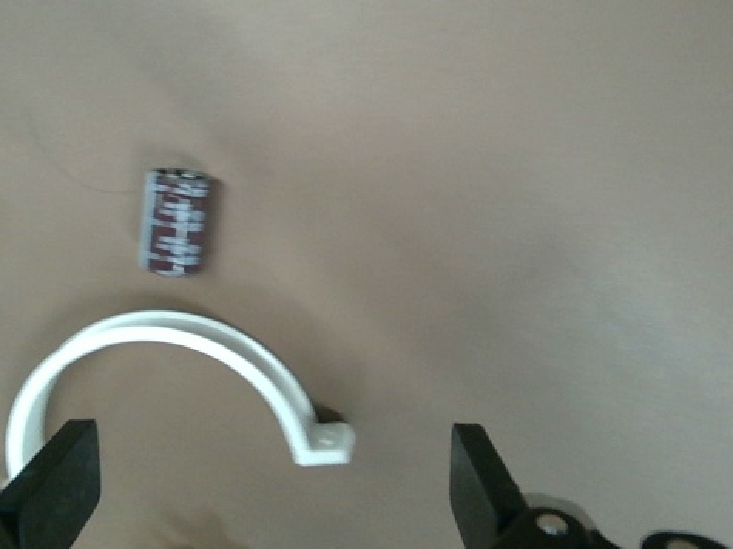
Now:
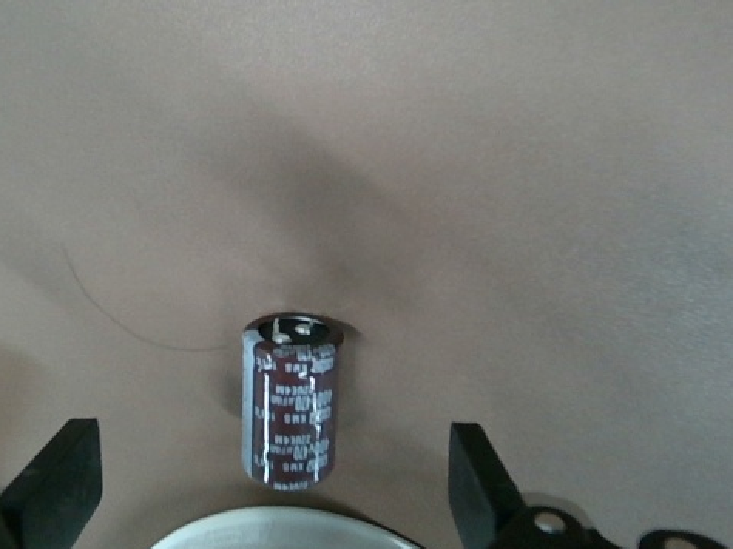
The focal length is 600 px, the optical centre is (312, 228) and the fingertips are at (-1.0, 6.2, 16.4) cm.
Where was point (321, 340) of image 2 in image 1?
[199, 179]
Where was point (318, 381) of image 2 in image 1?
[194, 203]
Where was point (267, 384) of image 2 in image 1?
[159, 201]
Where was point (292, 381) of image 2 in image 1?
[176, 200]
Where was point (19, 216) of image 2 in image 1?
out of view
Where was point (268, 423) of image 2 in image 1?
[157, 227]
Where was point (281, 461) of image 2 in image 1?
[164, 254]
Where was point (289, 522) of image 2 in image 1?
[169, 316]
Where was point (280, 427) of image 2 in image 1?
[165, 231]
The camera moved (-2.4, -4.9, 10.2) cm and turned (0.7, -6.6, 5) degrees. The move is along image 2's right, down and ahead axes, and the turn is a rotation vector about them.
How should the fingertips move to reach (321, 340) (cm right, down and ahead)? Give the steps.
Match in image 1: (199, 179)
Lens distortion: small
Without the rotation = (199, 179) rotated by (-0.7, 6.6, -5) degrees = (266, 194)
Parallax in y = 194 - 340 = -146 px
Pixels from centre = 194 - 228 = -34 px
Depth = (focal length · move down - pixels from centre · move ahead) / parallax = (600 · (-4.9) - (-34) · 10.2) / (-146) = (-2940 - (-346.8)) / (-146) = -2593.2 / (-146) = 17.8 cm
Right of the camera = (x - centre x) · depth / focal length = (321 - 312) · 17.8 / 600 = 0.3 cm
Down from the camera = (y - centre y) · depth / focal length = (340 - 228) · 17.8 / 600 = 3.3 cm
Offset = (right, down, depth) - fingertips = (0.3, 3.3, 17.8) - (-1.0, 6.2, 16.4) = (1.3, -2.9, 1.4) cm
Between the fingers? no
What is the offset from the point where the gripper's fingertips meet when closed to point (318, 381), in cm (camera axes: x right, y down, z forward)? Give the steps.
Match in image 1: (194, 203)
Lens distortion: small
Without the rotation = (194, 203) rotated by (-0.7, 6.6, -5) degrees = (263, 218)
Parallax in y = 218 - 381 = -163 px
Pixels from centre = 218 - 228 = -10 px
Depth = (focal length · move down - pixels from centre · move ahead) / parallax = (600 · (-4.9) - (-10) · 10.2) / (-163) = (-2940 - (-102)) / (-163) = -2838 / (-163) = 17.4 cm
Right of the camera = (x - centre x) · depth / focal length = (318 - 312) · 17.4 / 600 = 0.2 cm
Down from the camera = (y - centre y) · depth / focal length = (381 - 228) · 17.4 / 600 = 4.4 cm
Offset = (right, down, depth) - fingertips = (0.2, 4.4, 17.4) - (-1.0, 6.2, 16.4) = (1.2, -1.8, 1.0) cm
Between the fingers? maybe
